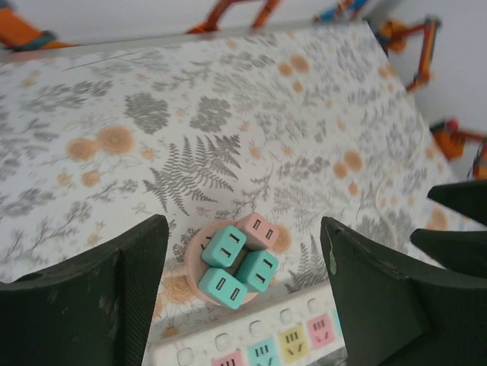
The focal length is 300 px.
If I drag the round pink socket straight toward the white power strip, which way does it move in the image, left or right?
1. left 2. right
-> 2
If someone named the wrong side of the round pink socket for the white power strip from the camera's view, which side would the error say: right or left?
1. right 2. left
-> 2
